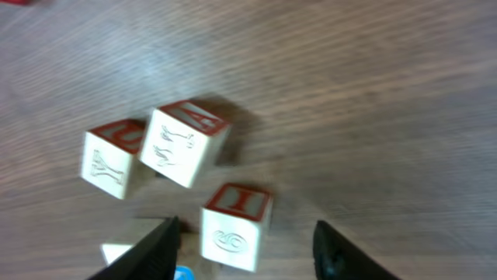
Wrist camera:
How far should the end effector advance along its axis to be level with the red-lettered cube at (112, 169), in millimetres? Format: JSON Answer: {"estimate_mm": 41}
Exercise: find the lateral displacement from the fingertips to the red-lettered cube at (112, 169). Use millimetres. Format: JSON Positive means right. Answer: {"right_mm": -70}
How far is the red-lettered cube at (112, 169) displaced vertically from the end effector's aim, in the end effector frame, in millimetres? Format: JSON Positive means up. Answer: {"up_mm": 2}
